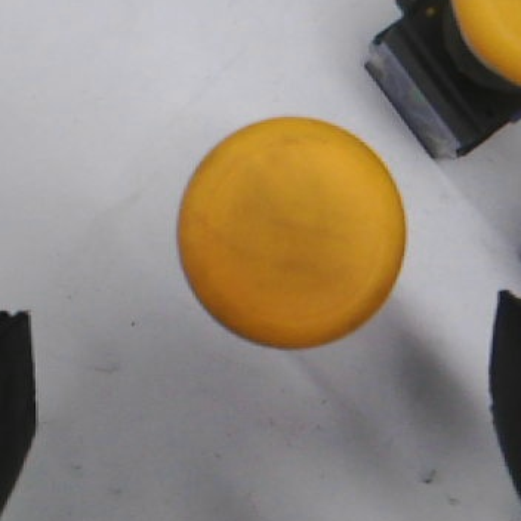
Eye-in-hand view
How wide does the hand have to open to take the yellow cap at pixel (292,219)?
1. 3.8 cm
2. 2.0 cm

1

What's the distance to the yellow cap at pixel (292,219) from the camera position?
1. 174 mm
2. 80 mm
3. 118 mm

3

